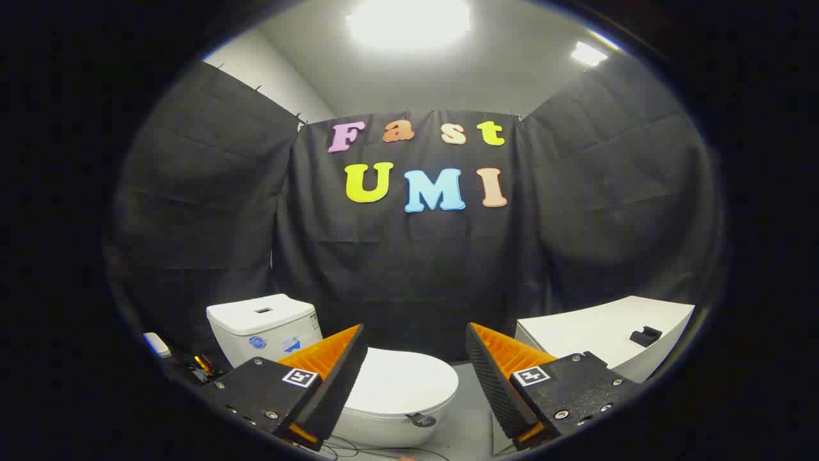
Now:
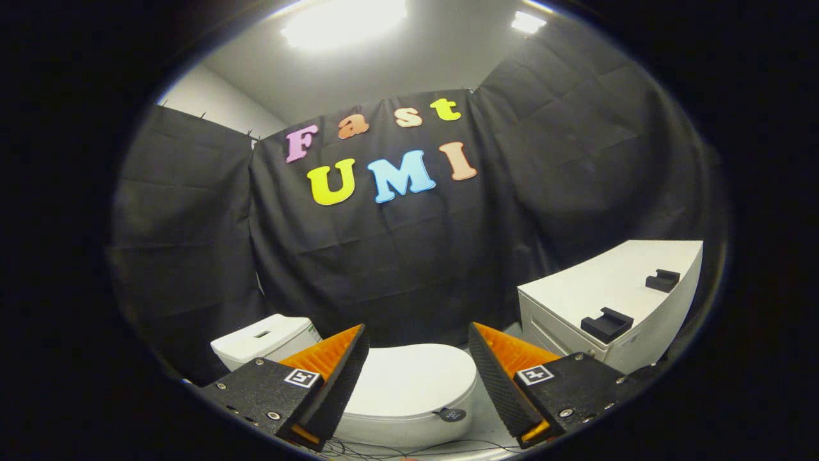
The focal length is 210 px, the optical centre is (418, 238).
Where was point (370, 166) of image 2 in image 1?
[406, 174]
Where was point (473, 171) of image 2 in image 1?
[504, 201]
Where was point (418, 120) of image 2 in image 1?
[462, 139]
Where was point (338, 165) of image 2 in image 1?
[376, 166]
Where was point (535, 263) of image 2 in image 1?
[540, 301]
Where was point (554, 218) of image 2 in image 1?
[569, 260]
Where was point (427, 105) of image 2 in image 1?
[474, 125]
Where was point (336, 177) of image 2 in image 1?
[372, 177]
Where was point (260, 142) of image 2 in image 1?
[306, 126]
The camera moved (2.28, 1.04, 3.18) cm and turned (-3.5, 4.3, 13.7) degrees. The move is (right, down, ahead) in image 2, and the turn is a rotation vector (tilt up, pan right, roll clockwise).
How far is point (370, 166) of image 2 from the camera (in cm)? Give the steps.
Same point in image 1: (406, 174)
Lens distortion: too large to triangulate
Depth by eye ≈ 116.3 cm
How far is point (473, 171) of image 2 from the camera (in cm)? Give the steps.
Same point in image 1: (504, 201)
Lens distortion: too large to triangulate
Depth by eye ≈ 122.0 cm
